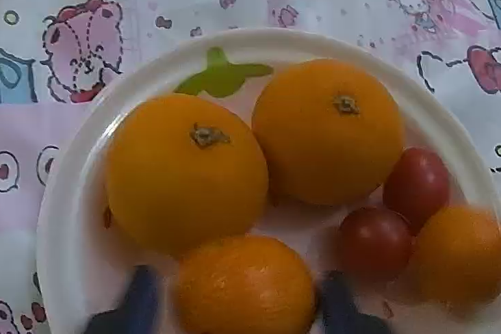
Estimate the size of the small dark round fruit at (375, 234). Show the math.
Real size ≈ 2.9 cm
Edge pixels: (372, 279), (377, 206)
Size in pixels = √((377 − 372)² + (279 − 206)²) = 73 px
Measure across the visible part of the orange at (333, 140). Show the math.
Real size ≈ 5.8 cm
Edge pixels: (305, 62), (355, 201)
Size in pixels = √((355 − 305)² + (201 − 62)²) = 148 px
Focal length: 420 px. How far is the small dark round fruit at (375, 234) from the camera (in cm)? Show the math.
Distance from the camera = focal length × real size / size in pixels = 420 × 2.9 / 73 = 16.7 cm
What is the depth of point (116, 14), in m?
0.20
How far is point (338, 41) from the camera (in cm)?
19.7
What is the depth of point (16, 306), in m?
0.14
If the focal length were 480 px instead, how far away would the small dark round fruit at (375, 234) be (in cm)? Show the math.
Distance from the camera = focal length × real size / size in pixels = 480 × 2.9 / 73 = 19.1 cm
